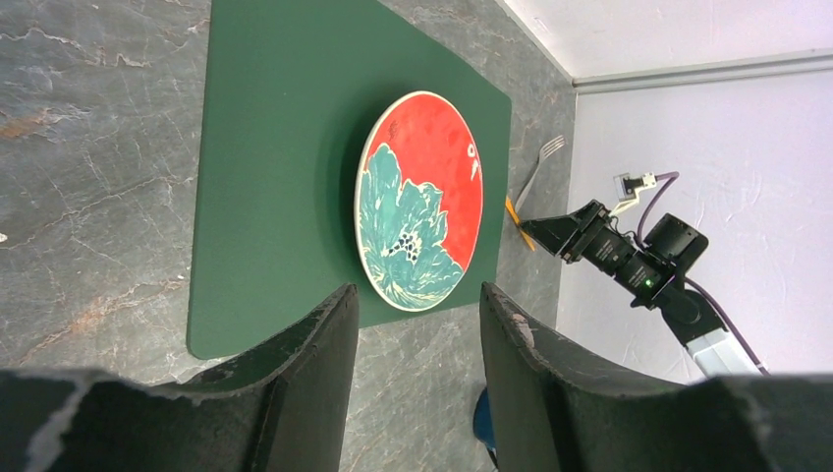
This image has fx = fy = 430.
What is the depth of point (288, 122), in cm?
31.5
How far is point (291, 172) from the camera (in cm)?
32.1
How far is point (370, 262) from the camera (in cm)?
37.0
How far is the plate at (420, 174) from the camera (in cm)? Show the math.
Physical size: about 21.2 cm
Edges: (418, 91), (418, 311)
Size in the image = 311 - 91 = 220 px
Depth = focal length * physical size / size in the image = 430 * 21.2 / 220 = 41.4 cm
